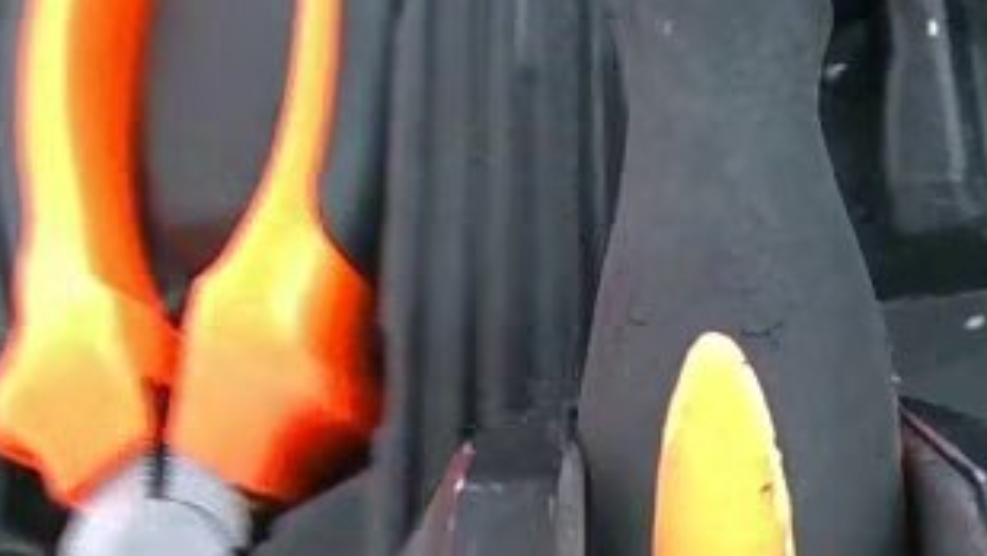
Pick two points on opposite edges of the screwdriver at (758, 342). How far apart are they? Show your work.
True size ≈ 2.0 cm
Edge pixels: (590, 345), (887, 340)
Apparent size = √((887 - 590)² + (345 - 340)²) = 297 px
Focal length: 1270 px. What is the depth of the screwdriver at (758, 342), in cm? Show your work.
Distance = focal length · true size / apparent size = 1270 · 2.0 / 297 = 8.6 cm
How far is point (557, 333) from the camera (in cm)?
11.8
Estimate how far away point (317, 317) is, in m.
0.13
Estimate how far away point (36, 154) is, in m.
0.14
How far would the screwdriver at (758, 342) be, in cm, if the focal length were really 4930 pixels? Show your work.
Distance = focal length · true size / apparent size = 4930 · 2.0 / 297 = 33.2 cm
